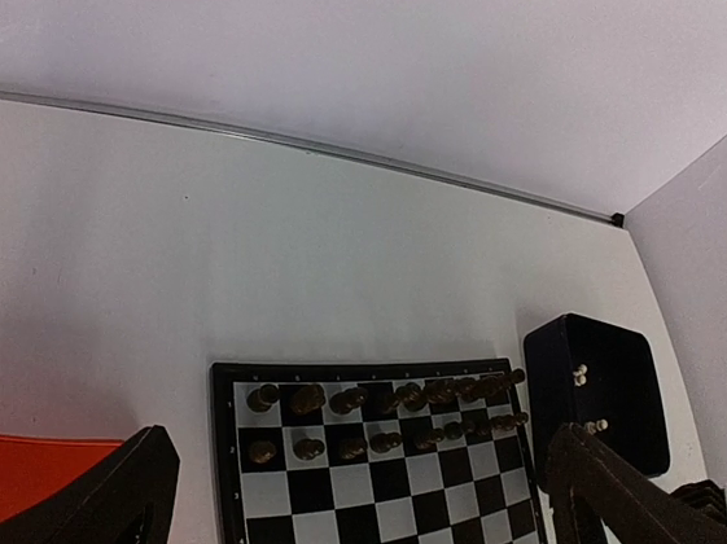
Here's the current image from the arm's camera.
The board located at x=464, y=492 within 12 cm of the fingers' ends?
no
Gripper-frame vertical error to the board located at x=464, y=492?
down 23.8 cm
